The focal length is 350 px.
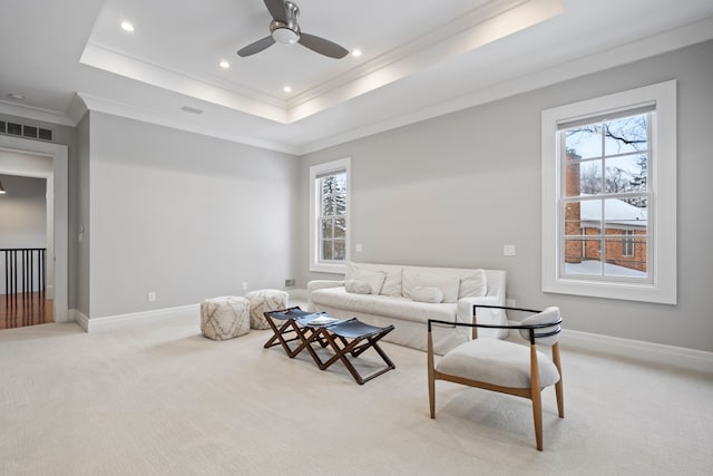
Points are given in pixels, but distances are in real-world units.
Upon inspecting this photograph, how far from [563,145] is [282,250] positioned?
4785mm

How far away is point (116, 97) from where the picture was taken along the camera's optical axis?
4.49 metres

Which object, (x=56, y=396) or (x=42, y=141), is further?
(x=42, y=141)

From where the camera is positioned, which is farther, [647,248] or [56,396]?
[647,248]

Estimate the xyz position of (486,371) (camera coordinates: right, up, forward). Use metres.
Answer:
(0.74, -0.77, 2.02)

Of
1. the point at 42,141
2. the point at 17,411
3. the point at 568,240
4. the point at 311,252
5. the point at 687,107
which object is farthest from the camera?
the point at 311,252

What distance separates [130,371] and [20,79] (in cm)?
362

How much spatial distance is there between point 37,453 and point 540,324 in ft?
9.56

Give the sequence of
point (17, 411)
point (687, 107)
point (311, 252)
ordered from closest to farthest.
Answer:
point (17, 411) → point (687, 107) → point (311, 252)

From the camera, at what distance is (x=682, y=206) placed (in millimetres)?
3139

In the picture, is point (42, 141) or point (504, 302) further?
point (42, 141)

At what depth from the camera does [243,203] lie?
608 centimetres

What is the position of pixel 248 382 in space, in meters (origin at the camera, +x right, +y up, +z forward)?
(-0.87, -1.18, 2.87)

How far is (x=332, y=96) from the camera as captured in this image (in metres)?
4.84

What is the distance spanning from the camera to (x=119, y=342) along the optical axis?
13.1ft

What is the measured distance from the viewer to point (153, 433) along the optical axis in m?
2.12

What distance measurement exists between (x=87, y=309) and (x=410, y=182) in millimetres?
4664

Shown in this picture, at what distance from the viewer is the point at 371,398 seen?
2566 millimetres

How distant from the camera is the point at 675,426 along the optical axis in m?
2.17

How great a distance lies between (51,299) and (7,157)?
8.84 feet

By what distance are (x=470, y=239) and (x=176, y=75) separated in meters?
4.21

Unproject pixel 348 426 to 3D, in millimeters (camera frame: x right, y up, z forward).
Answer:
(-52, -1170, 2189)

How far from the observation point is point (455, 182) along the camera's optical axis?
4645 millimetres
